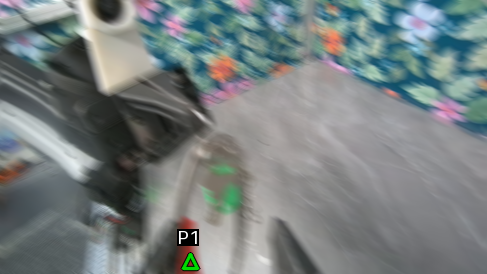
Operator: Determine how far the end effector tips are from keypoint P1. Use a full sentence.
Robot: Keypoint P1 sits 20 millimetres from the gripper's fingertips.
